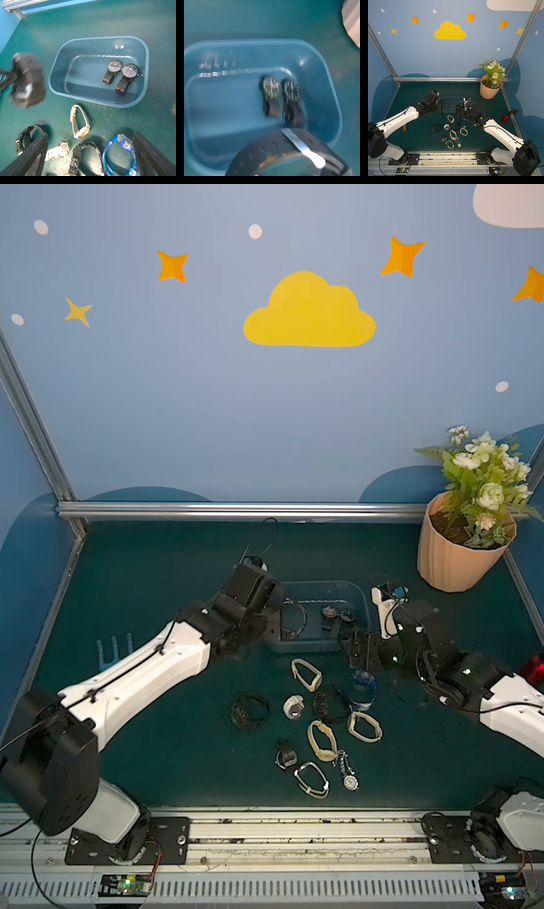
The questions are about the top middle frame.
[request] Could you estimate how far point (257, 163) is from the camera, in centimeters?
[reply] About 8.5 cm
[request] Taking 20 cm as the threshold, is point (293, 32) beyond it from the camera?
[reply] Yes
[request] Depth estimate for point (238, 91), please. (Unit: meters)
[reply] About 0.272 m
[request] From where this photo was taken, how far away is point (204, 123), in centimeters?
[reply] About 22.9 cm
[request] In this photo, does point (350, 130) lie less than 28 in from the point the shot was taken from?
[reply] Yes
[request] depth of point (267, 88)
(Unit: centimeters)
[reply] About 28.7 cm
